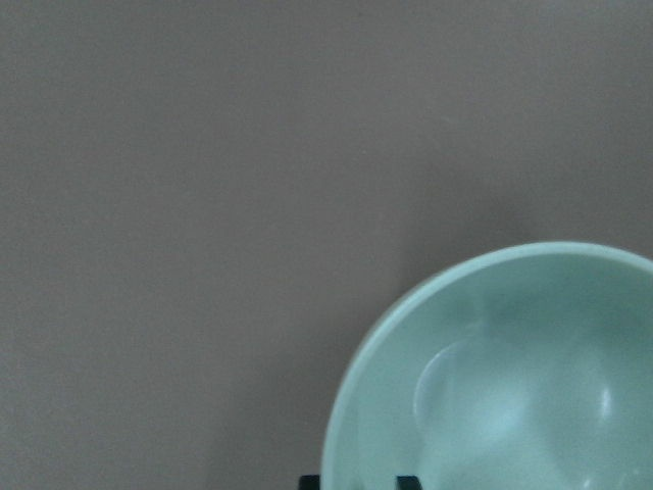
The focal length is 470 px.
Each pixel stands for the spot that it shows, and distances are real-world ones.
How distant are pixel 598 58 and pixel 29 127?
0.696 feet

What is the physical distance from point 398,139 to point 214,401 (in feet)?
0.401

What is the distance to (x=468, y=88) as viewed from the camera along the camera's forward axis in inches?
6.99

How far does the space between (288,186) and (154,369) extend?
0.086 metres

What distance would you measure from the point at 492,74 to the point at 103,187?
15.0 centimetres

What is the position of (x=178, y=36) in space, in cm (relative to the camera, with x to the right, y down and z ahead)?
(-5.4, -7.6, 17.0)

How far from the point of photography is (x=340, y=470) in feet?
0.550

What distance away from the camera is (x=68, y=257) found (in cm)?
17.5

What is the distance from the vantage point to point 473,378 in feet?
0.598

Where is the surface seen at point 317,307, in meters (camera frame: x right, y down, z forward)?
(-0.004, 0.023, 0.182)

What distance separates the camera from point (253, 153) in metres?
0.176

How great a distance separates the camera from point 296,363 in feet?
0.603

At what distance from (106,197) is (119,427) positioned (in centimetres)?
8.8

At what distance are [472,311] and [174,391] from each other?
0.117 m

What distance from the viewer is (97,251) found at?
0.176 m

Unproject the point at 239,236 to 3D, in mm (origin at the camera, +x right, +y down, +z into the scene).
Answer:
(-33, -4, 178)

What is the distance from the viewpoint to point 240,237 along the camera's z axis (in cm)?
17.8

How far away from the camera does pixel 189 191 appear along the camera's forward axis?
0.176m
